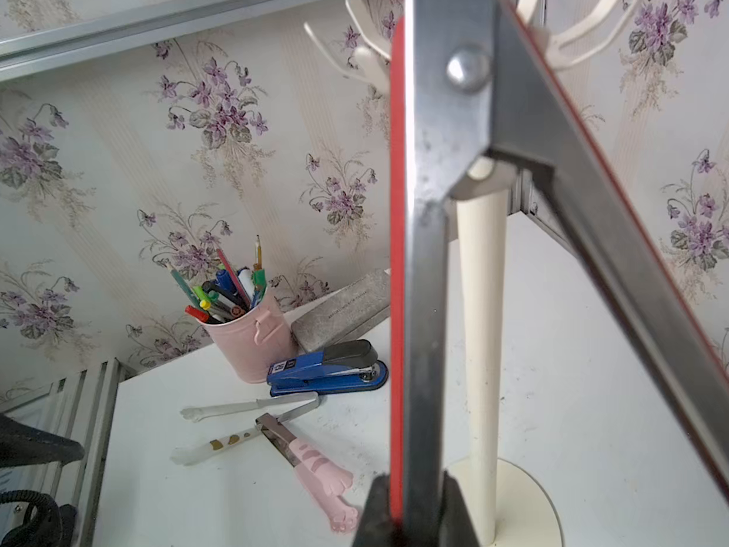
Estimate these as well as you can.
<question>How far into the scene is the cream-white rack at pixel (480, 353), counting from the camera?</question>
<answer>7.8 inches</answer>
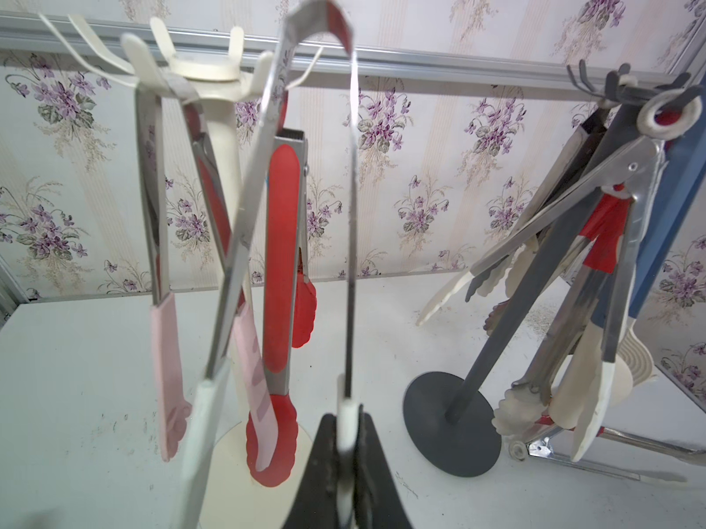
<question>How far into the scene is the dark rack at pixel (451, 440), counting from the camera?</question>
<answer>16.3 inches</answer>
